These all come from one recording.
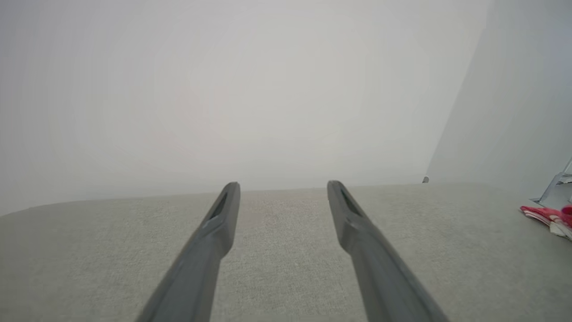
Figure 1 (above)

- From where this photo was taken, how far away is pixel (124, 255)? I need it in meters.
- The estimated depth of pixel (124, 255) from the camera is 0.254 m.
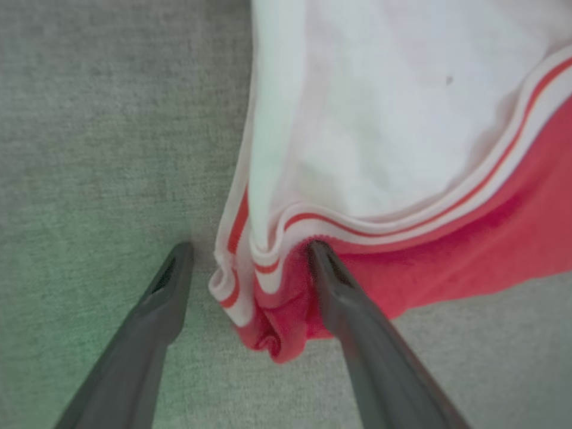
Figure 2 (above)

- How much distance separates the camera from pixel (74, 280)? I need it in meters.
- The z-distance from the camera to pixel (74, 280) is 0.080 m.
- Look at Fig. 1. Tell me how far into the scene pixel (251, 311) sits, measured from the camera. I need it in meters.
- By my estimate, pixel (251, 311) is 0.201 m from the camera.
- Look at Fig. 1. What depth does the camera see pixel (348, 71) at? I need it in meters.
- The camera's distance to pixel (348, 71) comes out to 0.501 m.
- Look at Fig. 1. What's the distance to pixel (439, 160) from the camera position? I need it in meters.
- Seen from the camera, pixel (439, 160) lies at a depth of 0.701 m.
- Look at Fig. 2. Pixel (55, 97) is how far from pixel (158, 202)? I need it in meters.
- Pixel (55, 97) lies at a distance from pixel (158, 202) of about 0.040 m.
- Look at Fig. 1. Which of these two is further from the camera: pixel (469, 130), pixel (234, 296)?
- Of pixel (469, 130) and pixel (234, 296), the one with the larger depth is pixel (469, 130).
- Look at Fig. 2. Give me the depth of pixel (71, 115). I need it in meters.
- Pixel (71, 115) lies at roughly 0.073 m from the camera.
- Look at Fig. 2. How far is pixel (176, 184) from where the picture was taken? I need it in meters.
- Pixel (176, 184) appears at a camera distance of 0.082 m.
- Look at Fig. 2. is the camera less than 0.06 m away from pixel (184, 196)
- no
